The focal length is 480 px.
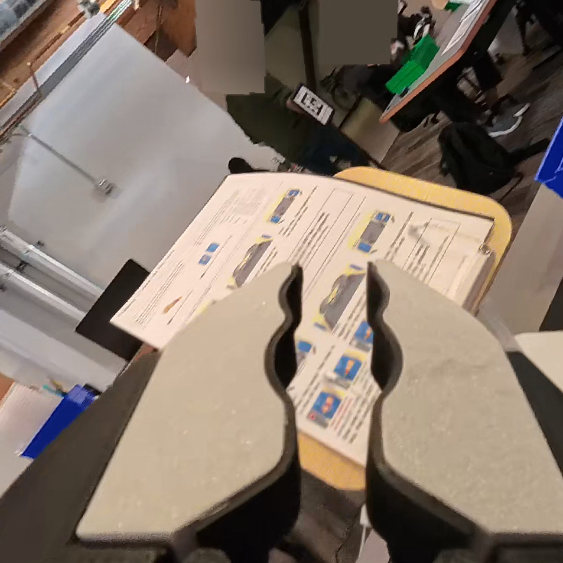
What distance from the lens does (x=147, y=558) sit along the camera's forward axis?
0.060 meters

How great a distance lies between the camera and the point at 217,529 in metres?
0.064

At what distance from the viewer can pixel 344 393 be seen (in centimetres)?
45.0

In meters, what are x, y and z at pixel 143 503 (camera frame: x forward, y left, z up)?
(0.067, 0.019, -0.031)

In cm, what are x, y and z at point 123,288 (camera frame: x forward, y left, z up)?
(176.2, 54.3, -3.4)

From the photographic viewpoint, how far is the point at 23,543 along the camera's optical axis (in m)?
0.063

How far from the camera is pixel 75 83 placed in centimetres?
462.2

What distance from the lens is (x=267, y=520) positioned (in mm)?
69

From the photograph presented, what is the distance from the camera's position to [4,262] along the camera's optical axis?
425.5cm

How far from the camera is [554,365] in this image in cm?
51.0

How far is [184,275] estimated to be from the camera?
2.147ft
